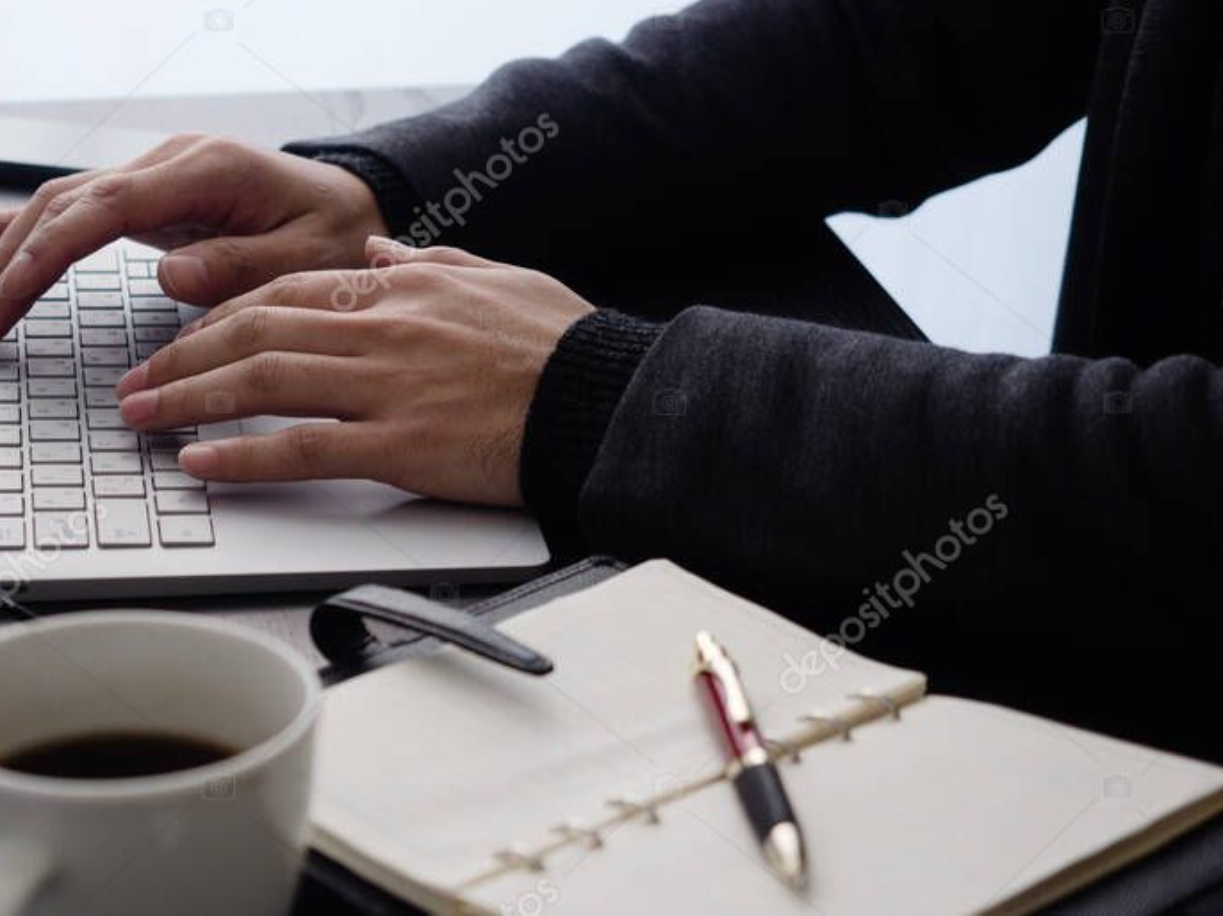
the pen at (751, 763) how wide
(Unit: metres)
0.012 metres

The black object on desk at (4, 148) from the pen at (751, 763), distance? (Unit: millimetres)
665 millimetres

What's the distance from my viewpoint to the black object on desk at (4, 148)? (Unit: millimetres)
1367 millimetres

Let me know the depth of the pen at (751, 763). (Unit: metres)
0.797 metres

